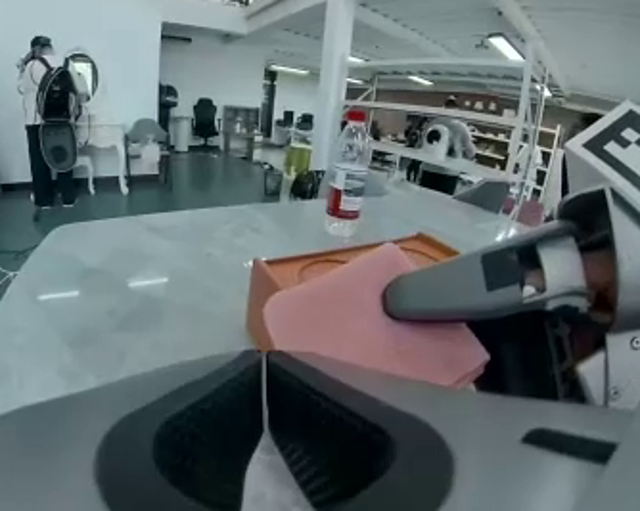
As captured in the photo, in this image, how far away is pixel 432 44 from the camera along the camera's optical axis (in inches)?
156.56

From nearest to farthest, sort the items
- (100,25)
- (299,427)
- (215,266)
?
1. (299,427)
2. (215,266)
3. (100,25)

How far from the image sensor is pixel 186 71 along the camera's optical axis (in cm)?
399.2

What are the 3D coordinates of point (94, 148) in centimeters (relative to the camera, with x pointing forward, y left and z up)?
(222.0, 224.6, 104.5)

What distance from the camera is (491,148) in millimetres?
4912

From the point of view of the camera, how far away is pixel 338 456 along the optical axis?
0.080m

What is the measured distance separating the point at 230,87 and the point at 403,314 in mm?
5706

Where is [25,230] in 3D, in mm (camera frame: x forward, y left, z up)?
(1481, 2169, 108)

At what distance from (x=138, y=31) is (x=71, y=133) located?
142.7 cm

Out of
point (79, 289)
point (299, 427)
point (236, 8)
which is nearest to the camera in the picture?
point (299, 427)

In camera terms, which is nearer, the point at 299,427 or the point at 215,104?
the point at 299,427

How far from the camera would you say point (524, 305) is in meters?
0.130

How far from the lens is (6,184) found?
1.813 metres

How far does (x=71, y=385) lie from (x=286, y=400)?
0.211 metres

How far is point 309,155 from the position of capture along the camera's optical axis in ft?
11.646

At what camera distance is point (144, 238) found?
0.412 meters

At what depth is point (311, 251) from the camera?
47.8 centimetres

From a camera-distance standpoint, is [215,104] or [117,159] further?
[215,104]

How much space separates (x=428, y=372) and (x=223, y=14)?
5315 millimetres

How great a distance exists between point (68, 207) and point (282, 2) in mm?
3823

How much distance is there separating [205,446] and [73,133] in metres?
2.884

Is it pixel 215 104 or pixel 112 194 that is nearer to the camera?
pixel 112 194

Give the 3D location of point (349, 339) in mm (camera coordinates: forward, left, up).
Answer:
(181, -19, -52)
